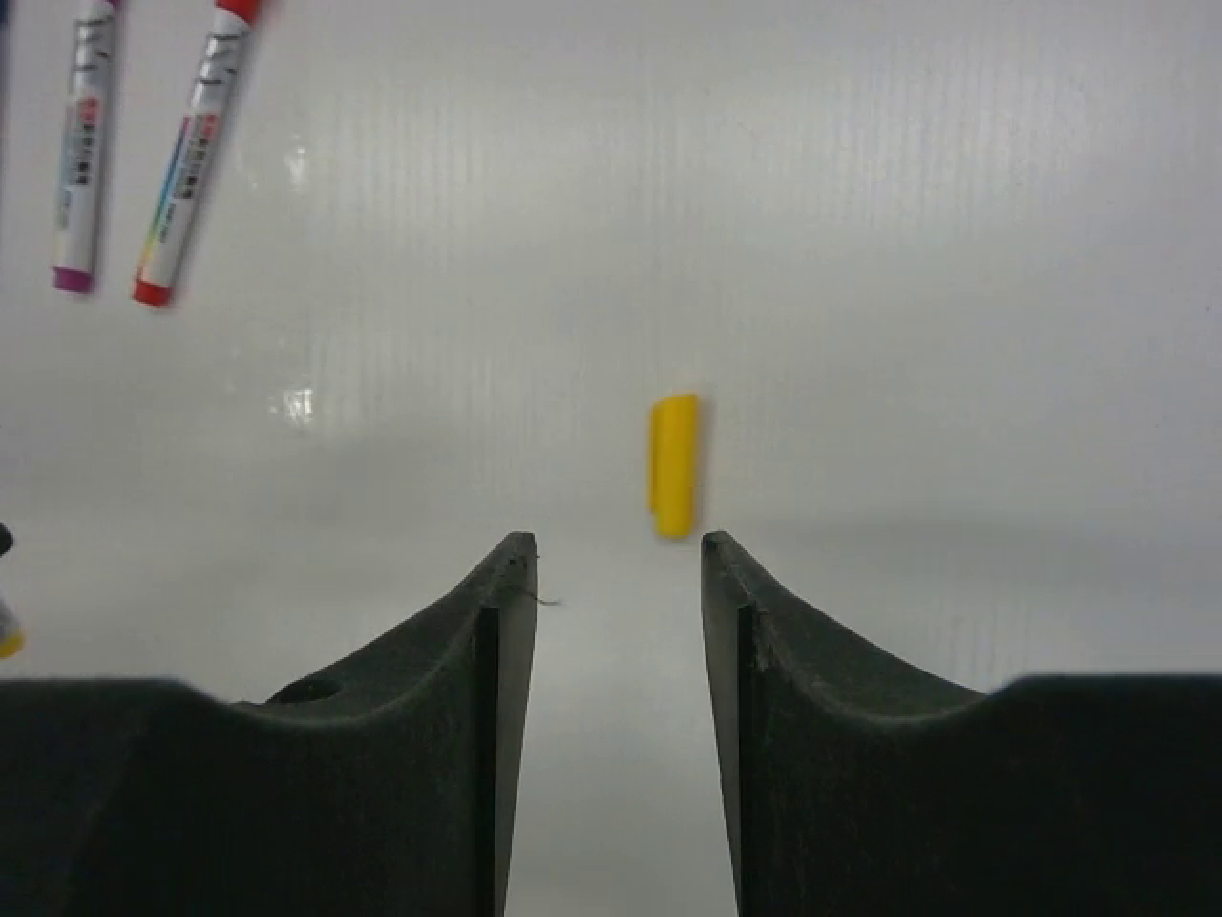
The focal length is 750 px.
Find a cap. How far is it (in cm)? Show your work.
Pixel: (673, 465)
Opposite edges: (670, 538), (675, 396)
Size in the image = sqrt((675 - 670)**2 + (538 - 396)**2) = 142 px
True size ~ 4.1 cm
Depth = focal length * true size / size in the image = 750 * 4.1 / 142 = 21.7 cm
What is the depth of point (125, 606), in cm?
26.9
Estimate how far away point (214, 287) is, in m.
0.26
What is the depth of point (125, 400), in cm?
26.5
